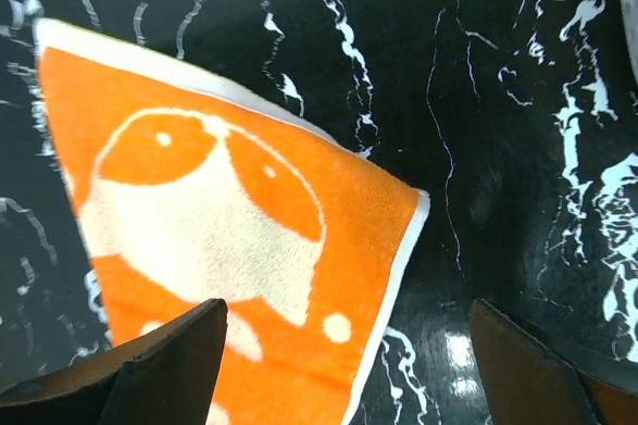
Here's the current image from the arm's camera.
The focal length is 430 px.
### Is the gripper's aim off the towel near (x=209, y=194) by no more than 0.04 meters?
Nope

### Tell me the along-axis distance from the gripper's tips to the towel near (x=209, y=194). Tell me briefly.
Along the tool axis, the towel near (x=209, y=194) sits beyond the tool tip by 10.1 centimeters.

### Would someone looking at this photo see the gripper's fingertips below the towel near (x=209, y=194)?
Yep.

